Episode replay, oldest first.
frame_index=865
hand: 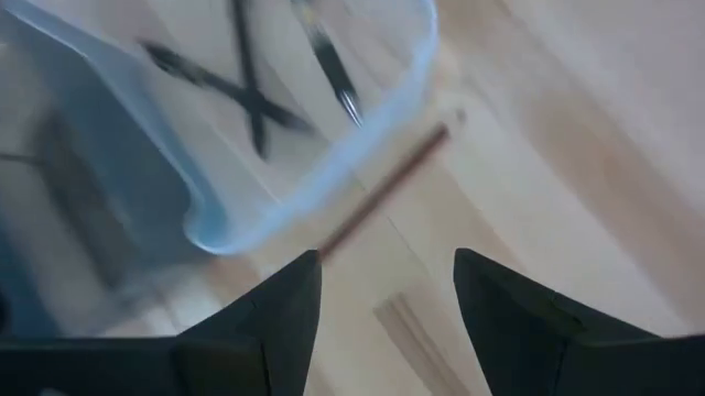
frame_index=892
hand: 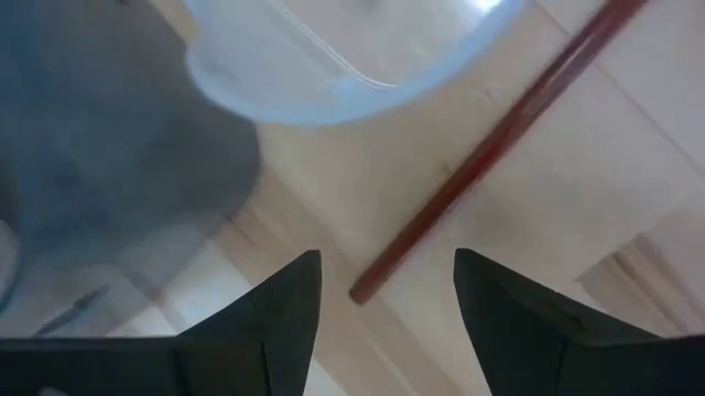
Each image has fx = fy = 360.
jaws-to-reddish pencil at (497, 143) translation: 3 centimetres to the right / 3 centimetres up / 1 centimetre forward.
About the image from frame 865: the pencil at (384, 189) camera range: 21 centimetres.
